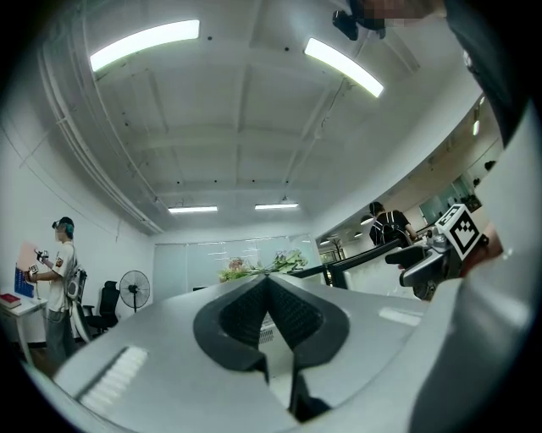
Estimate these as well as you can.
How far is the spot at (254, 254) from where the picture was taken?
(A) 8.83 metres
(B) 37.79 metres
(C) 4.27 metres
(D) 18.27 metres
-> (C) 4.27 metres
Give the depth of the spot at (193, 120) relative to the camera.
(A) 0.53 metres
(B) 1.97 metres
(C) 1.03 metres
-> (B) 1.97 metres
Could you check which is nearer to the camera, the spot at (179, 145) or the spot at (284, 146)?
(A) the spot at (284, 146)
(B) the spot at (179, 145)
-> (B) the spot at (179, 145)
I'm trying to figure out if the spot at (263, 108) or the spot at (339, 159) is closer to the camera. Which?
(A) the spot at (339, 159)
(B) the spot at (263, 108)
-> (B) the spot at (263, 108)
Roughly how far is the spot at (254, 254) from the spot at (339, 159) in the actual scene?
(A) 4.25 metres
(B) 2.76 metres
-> (A) 4.25 metres
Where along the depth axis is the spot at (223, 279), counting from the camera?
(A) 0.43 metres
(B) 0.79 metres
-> (A) 0.43 metres
